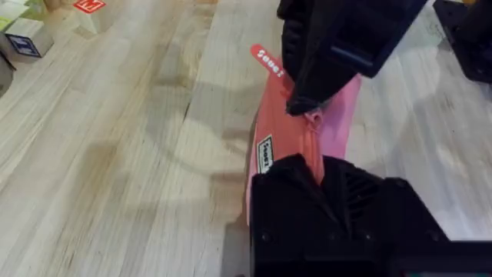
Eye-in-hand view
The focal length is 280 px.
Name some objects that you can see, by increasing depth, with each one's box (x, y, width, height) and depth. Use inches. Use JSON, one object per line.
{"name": "wooden letter block", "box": [5, 18, 49, 40], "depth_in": 12.3}
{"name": "wooden letter block", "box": [73, 0, 39, 34], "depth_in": 13.8}

